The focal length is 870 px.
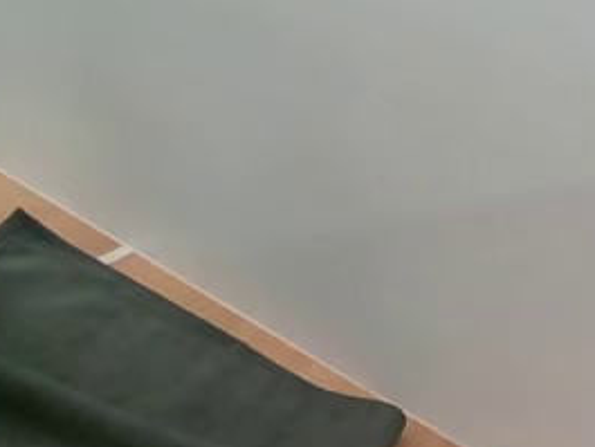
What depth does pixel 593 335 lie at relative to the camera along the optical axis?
1.895ft

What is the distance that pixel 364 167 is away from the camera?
2.106 ft

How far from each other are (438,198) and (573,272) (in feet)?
0.358

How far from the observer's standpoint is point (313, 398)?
674 millimetres

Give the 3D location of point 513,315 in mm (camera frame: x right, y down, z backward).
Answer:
(155, 66, -609)

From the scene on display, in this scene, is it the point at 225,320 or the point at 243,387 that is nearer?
the point at 243,387

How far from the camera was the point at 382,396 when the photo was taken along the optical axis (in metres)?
0.698

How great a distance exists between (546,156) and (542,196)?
0.028 m

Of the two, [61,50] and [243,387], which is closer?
[243,387]

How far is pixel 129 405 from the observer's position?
0.630 m

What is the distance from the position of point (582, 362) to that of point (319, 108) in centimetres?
26.4

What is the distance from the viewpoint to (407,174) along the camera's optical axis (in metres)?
0.623

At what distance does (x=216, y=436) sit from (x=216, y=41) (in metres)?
0.292

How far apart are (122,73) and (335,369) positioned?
0.969 ft

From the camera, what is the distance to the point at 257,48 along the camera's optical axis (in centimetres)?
66.3

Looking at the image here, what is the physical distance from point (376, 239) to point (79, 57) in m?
0.297

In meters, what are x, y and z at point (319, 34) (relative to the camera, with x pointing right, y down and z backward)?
(0.018, -0.132, -0.629)

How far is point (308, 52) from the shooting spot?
639 mm

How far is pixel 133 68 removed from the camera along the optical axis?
736 mm

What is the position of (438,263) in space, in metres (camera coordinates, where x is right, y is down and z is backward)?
(0.104, 0.030, -0.631)
